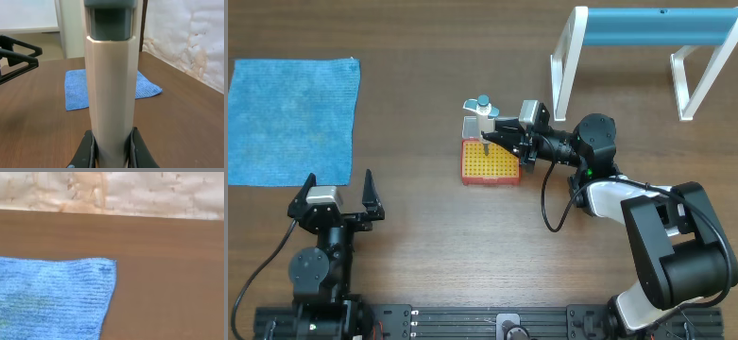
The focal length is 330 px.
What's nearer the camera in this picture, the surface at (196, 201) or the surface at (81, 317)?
the surface at (81, 317)
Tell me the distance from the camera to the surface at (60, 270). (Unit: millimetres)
446 mm
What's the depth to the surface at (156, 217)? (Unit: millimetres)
610 mm
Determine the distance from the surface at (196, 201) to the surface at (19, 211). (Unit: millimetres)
326 mm
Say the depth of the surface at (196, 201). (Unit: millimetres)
594 mm
